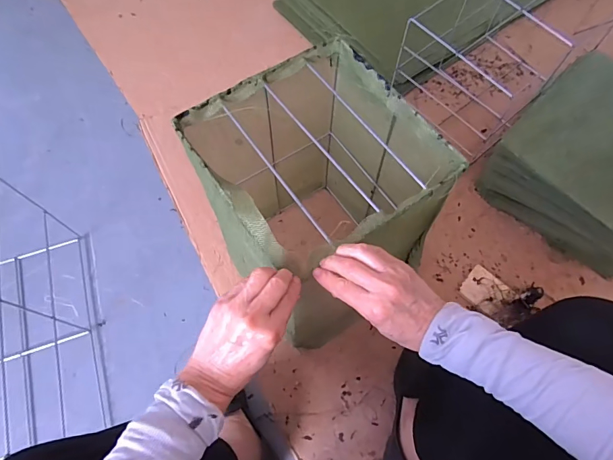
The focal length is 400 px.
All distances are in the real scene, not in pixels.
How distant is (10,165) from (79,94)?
245mm

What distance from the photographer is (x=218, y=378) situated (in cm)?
35.7

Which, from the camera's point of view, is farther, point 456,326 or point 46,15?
point 46,15

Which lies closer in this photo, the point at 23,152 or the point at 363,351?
the point at 363,351

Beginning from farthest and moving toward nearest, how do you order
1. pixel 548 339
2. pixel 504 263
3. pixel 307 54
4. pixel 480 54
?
pixel 480 54 → pixel 504 263 → pixel 307 54 → pixel 548 339

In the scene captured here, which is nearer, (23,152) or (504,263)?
(504,263)

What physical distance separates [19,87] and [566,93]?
1.304m

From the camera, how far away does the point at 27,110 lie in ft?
3.381

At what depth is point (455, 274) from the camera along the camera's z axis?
85.2 cm

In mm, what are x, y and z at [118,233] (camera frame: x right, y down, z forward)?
(-412, 7, 893)

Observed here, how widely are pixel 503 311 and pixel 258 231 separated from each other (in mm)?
581

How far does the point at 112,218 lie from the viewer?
0.907 metres

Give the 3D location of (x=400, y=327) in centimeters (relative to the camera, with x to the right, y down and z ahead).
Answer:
(8.9, 9.2, 37.3)

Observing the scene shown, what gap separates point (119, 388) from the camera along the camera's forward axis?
77.4 centimetres

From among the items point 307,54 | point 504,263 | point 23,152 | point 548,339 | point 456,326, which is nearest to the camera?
point 456,326

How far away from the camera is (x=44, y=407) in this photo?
30.17 inches

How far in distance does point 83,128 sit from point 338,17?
72.7 cm

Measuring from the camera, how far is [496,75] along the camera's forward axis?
1090 millimetres

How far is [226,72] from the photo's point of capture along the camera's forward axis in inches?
41.45

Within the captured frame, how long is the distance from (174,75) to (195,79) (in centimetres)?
6.0

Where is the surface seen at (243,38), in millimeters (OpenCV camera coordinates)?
(-172, -525, 1099)

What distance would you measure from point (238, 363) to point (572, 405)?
0.906 feet

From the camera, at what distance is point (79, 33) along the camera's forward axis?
1.122 metres
